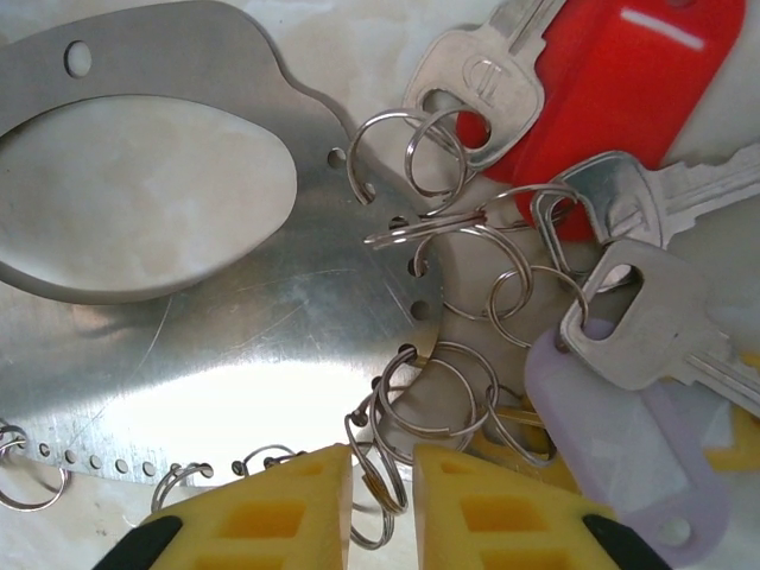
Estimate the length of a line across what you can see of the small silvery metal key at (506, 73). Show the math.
Actual size ≈ 2.2 cm
Edges: (460, 31), (542, 106)
Size in pixels = sqrt((542 - 460)^2 + (106 - 31)^2) = 111 px
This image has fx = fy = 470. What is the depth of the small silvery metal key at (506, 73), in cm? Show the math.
Depth = focal length * actual size / size in pixels = 470 * 2.2 / 111 = 9.3 cm
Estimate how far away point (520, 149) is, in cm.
8.7
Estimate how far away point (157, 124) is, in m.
0.11
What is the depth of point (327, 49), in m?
0.10
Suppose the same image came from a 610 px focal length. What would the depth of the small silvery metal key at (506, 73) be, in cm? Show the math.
Depth = focal length * actual size / size in pixels = 610 * 2.2 / 111 = 12.1 cm
